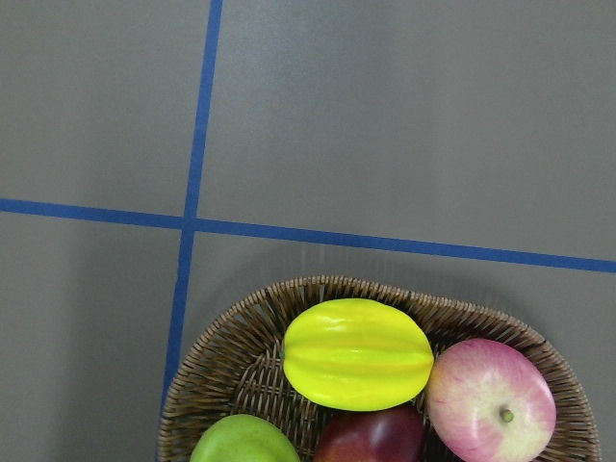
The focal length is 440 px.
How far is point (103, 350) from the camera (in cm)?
33.9
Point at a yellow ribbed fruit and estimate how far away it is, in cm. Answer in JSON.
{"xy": [356, 352], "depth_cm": 28.8}
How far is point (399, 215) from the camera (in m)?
0.367
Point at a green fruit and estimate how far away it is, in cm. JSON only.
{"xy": [243, 443], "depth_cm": 27.9}
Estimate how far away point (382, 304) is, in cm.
31.0
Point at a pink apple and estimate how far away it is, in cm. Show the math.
Pixel: (490, 399)
Edge pixels: (427, 400), (553, 400)
Span in pixels = 553 - 427 = 126 px
Physical span ~ 8.0 cm
Distance = focal length * physical span / span in pixels = 440 * 8.0 / 126 = 27.9 cm
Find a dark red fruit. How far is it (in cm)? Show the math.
Pixel: (370, 439)
Edge pixels: (323, 433), (423, 433)
Span in pixels = 423 - 323 = 100 px
Physical span ~ 6.8 cm
Distance = focal length * physical span / span in pixels = 440 * 6.8 / 100 = 29.9 cm
